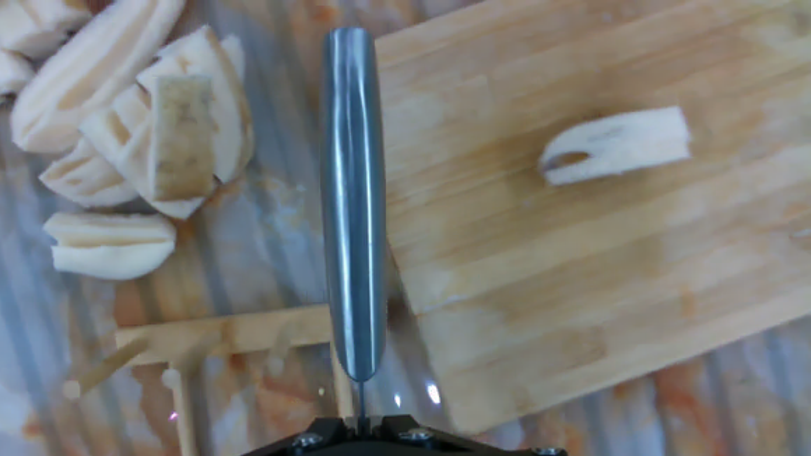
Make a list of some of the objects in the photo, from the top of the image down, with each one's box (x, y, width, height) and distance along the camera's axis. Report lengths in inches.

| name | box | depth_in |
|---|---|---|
| wooden cutting board | [378, 0, 433, 432] | 14.5 |
| white vegetable piece | [11, 0, 174, 152] | 13.8 |
| white vegetable piece | [137, 27, 117, 156] | 12.7 |
| white vegetable piece | [148, 76, 67, 125] | 12.3 |
| white vegetable piece | [540, 106, 151, 79] | 13.4 |
| white vegetable piece | [115, 119, 89, 101] | 12.8 |
| white vegetable piece | [39, 138, 99, 69] | 13.5 |
| white vegetable piece | [43, 213, 133, 67] | 13.9 |

